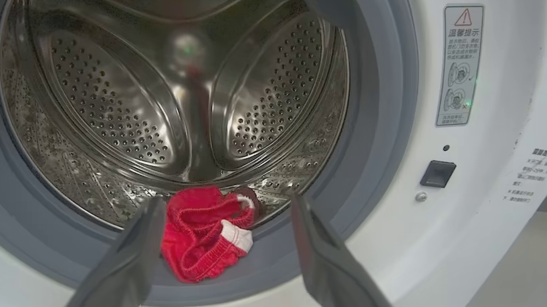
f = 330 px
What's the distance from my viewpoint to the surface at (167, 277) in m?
0.293 m

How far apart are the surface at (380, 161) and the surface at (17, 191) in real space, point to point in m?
0.296 m

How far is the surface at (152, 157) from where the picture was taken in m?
0.602 m

